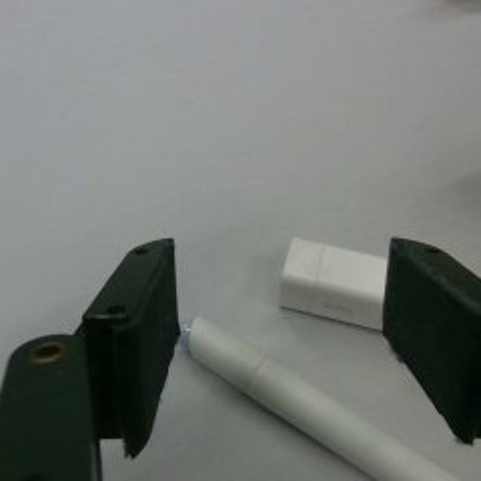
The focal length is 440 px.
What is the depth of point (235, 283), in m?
0.167
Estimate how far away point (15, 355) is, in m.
0.064
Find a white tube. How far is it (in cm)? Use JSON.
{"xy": [309, 409], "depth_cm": 12.8}
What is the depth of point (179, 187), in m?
0.197
